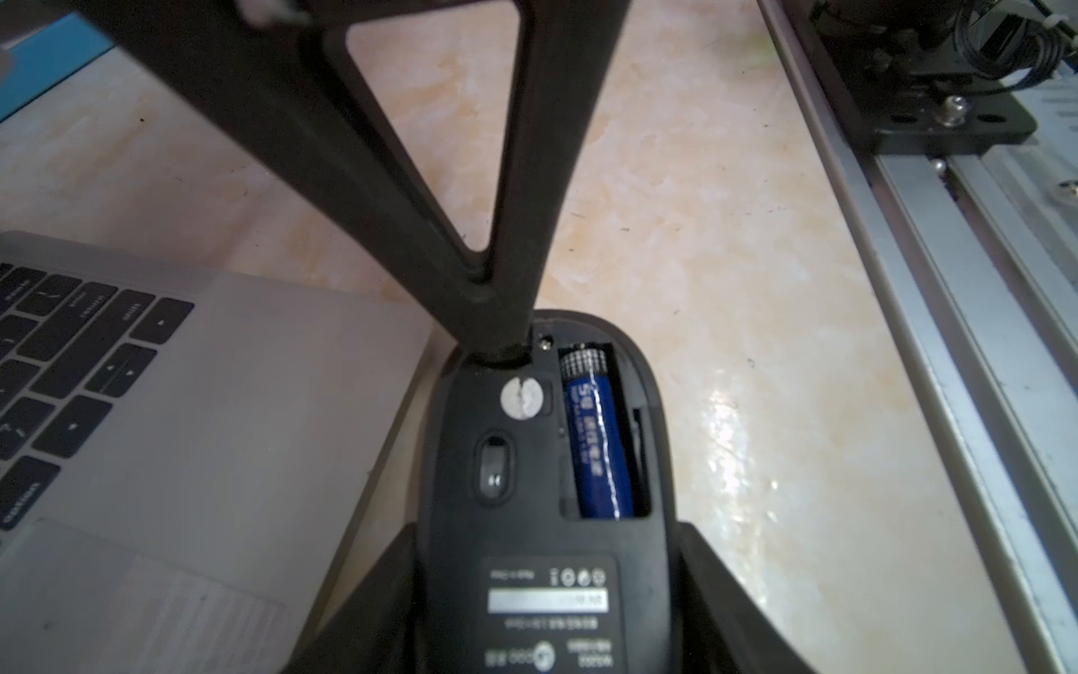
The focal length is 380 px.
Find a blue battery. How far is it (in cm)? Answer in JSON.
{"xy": [596, 431], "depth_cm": 8.5}
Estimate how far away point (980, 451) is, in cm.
10.6
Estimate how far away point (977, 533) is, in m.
0.10
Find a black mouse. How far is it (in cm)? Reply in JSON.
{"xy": [495, 526], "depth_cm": 7.6}
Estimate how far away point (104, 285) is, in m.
0.15
